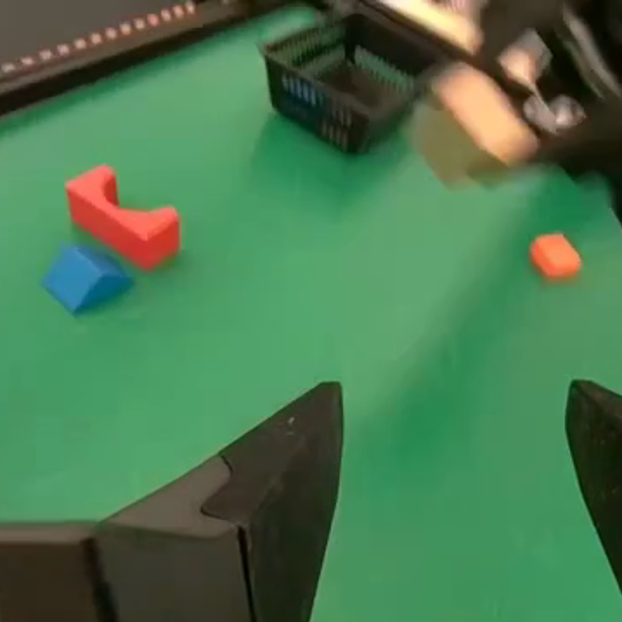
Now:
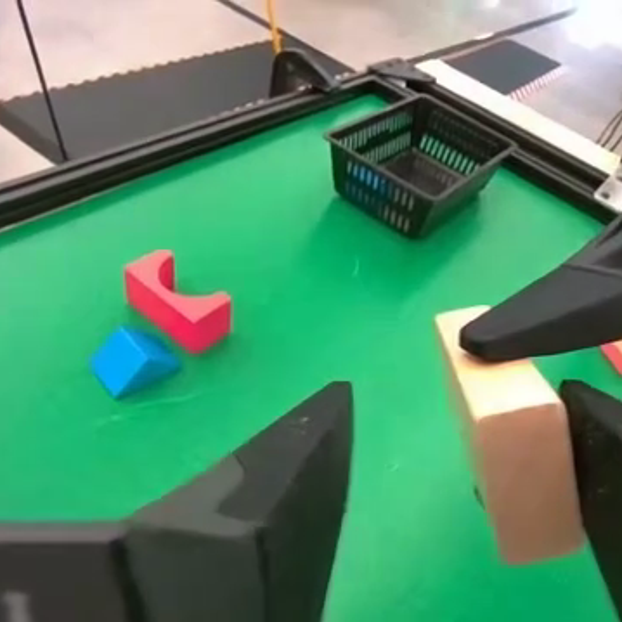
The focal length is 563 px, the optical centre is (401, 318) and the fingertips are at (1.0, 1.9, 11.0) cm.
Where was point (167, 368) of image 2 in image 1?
[120, 283]
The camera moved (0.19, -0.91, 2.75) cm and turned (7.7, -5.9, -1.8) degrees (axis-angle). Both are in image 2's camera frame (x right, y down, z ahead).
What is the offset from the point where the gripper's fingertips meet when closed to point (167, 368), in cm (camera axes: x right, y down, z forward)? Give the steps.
In image 1: (120, 283)
Lens distortion: small
Corrected for the turn = (120, 283) rotated by (-7.7, 5.9, 1.8) degrees = (189, 351)
Parallax in x = 189 - 167 = 22 px
Pixels from centre = 189 - 401 = -212 px
Depth = (focal length * move right - pixels from centre * move ahead) / parallax = (563 * 0.19 - (-212) * 2.75) / 22 = (106.97 - (-583)) / 22 = 689.97 / 22 = 31.4 cm
Right of the camera = (x - centre x) * depth / focal length = (167 - 401) * 31.4 / 563 = -13.1 cm
Down from the camera = (y - centre y) * depth / focal length = (368 - 318) * 31.4 / 563 = 2.8 cm
Offset = (right, down, depth) - fingertips = (-13.1, 2.8, 31.4) - (1.0, 1.9, 11.0) = (-14.1, 0.9, 20.4) cm
Is that point where the fingertips would close? no
